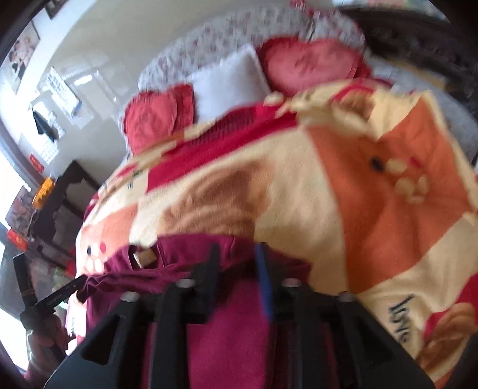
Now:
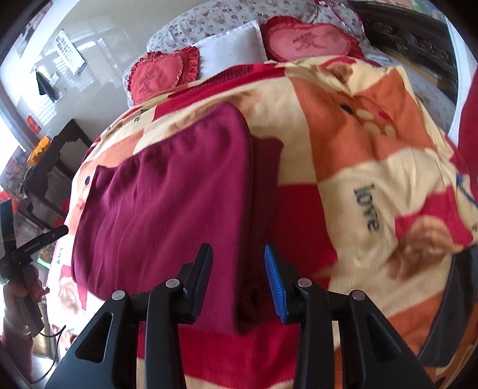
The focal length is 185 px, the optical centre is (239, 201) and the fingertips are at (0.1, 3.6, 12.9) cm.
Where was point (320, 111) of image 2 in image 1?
[353, 189]
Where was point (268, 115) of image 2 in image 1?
[288, 205]
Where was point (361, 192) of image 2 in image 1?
[397, 308]
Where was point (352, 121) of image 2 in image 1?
[392, 195]
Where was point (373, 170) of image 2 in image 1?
[414, 277]
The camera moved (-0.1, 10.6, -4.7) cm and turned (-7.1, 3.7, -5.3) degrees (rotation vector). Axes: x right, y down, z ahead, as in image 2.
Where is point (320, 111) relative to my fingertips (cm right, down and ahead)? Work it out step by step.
Match in image 1: (353, 189)
Lens distortion: too large to triangulate
Depth: about 21.9 cm
Right of the camera: about 11.3 cm
Down from the camera: about -12.6 cm
From the fingertips = (right, down, depth) - fingertips = (11.3, -12.6, 21.9) - (0.1, 3.6, 12.9) = (11.2, -16.2, 9.0) cm
Between the fingers? no
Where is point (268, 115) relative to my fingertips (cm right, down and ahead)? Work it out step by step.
Match in image 1: (288, 205)
Lens distortion: too large to triangulate
Depth: about 24.1 cm
Right of the camera: about 4.1 cm
Down from the camera: about -12.1 cm
From the fingertips = (right, down, depth) - fingertips = (4.1, -12.1, 24.1) - (0.1, 3.6, 12.9) = (4.0, -15.7, 11.2) cm
Between the fingers? no
